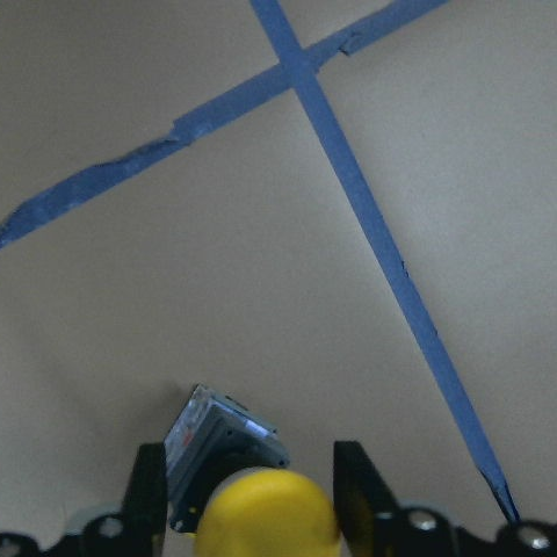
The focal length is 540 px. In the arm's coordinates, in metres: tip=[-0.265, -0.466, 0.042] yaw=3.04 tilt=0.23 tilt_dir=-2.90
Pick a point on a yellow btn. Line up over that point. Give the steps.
Yellow btn: pixel (267, 518)
Going straight down, the gripper lands at: (248, 472)
Error right in the picture ≈ -0.003 m
Error up in the picture ≈ -0.001 m
Picture right, in the arm's axes = (cos(yaw), sin(yaw)) = (cos(3.04), sin(3.04)) = (-0.995, 0.101)
Picture up, in the arm's axes = (-sin(yaw), cos(yaw)) = (-0.101, -0.995)
Move = error right × picture right + error up × picture up = -0.003 × (-0.995, 0.101) + (-0.001) × (-0.101, -0.995) = (0.003, 0.001) m
New position = tip + move = (-0.265, -0.466) + (0.003, 0.001) = (-0.262, -0.465) m
Distance to move = √(0.003² + 0.001²) = 0.003 m
Lined up before moving (within 0.02 m)? 0.003 < 0.02, so yes
